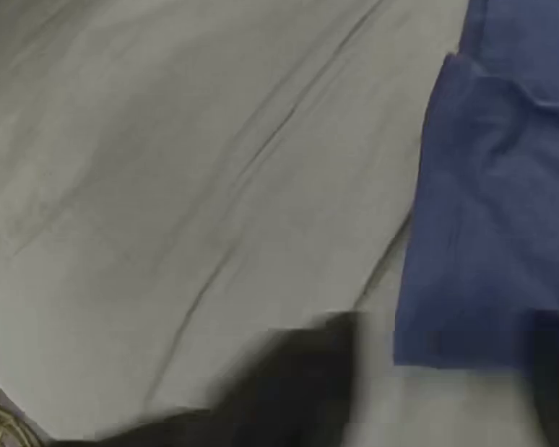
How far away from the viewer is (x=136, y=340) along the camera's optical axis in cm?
17.7

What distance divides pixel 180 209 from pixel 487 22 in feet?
0.604

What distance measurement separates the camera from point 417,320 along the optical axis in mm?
148

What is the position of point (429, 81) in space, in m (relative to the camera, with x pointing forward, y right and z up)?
(0.179, 0.070, 0.068)

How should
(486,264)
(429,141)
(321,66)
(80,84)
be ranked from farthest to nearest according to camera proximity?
(80,84), (321,66), (429,141), (486,264)

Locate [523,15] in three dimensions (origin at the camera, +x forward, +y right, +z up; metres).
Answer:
(0.177, 0.129, 0.116)

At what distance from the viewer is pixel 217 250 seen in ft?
0.588

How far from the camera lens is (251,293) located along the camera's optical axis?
0.558ft

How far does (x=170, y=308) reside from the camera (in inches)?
6.97

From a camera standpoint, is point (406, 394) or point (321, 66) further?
point (321, 66)

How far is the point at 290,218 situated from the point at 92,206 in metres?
0.106

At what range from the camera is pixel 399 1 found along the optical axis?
0.655 ft

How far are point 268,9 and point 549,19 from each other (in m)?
0.165

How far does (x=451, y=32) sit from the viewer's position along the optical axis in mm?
185

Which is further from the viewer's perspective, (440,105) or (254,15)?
(254,15)

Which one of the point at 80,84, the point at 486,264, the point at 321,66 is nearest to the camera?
the point at 486,264

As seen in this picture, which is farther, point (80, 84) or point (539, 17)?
point (80, 84)

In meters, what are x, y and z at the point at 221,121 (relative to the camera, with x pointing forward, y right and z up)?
(0.200, -0.030, 0.048)

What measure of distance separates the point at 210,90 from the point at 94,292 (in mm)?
114

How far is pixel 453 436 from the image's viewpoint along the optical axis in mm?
139

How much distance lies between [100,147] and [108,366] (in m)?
0.108

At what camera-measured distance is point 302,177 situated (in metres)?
0.180
